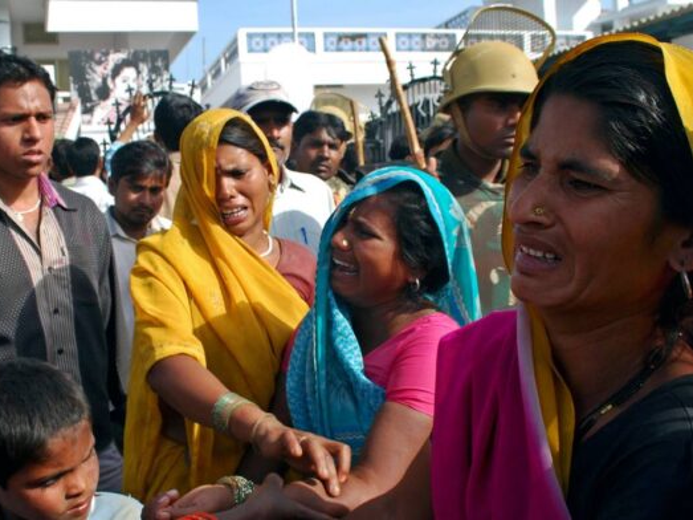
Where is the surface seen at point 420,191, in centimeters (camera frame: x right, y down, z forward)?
(19, -18, 250)

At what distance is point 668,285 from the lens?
5.21 feet

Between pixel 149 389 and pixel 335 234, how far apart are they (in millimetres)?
727

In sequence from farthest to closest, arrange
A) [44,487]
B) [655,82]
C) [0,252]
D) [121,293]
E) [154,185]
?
1. [154,185]
2. [121,293]
3. [0,252]
4. [44,487]
5. [655,82]

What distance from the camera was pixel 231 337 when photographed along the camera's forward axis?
2767 millimetres

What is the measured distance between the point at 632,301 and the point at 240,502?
1067mm

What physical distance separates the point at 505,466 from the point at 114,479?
1.88 meters

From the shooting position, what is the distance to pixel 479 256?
3434 millimetres

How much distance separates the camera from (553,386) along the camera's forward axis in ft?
5.35

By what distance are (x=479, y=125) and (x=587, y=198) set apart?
218cm

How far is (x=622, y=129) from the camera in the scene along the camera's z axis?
1485 millimetres

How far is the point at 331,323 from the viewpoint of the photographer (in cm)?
247

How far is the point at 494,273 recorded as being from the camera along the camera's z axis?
341cm

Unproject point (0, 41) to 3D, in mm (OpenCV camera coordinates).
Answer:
(-5859, -3693, 16167)

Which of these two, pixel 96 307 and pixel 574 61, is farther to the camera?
pixel 96 307

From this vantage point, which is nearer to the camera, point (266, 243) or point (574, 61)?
point (574, 61)

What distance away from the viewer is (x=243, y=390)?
2.76 metres

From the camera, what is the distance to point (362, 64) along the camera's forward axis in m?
25.0

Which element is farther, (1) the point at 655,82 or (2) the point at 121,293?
(2) the point at 121,293

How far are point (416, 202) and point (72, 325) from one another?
50.5 inches

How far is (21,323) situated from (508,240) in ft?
5.88

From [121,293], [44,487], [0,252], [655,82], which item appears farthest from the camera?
[121,293]

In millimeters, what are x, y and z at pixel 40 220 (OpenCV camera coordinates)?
(-1007, -129, 3141)
